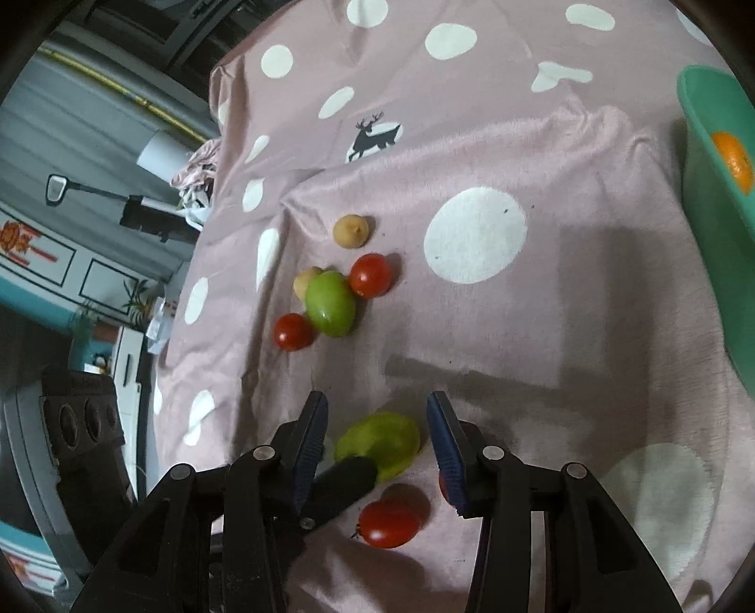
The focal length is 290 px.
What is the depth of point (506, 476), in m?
0.065
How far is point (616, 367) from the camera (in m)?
0.093
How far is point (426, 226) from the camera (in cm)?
18.8
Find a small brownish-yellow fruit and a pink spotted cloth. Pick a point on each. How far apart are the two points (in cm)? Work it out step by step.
Small brownish-yellow fruit: pixel (352, 228), depth ≈ 19.9 cm
Pink spotted cloth: pixel (512, 150), depth ≈ 14.5 cm
Difference across the image ≈ 11.1 cm
Depth difference = 19.9 - 14.5 = 5.4 cm
Straight-line distance = √(difference across the image² + depth difference²) = √(11.1² + 5.4²) = 12.3 cm
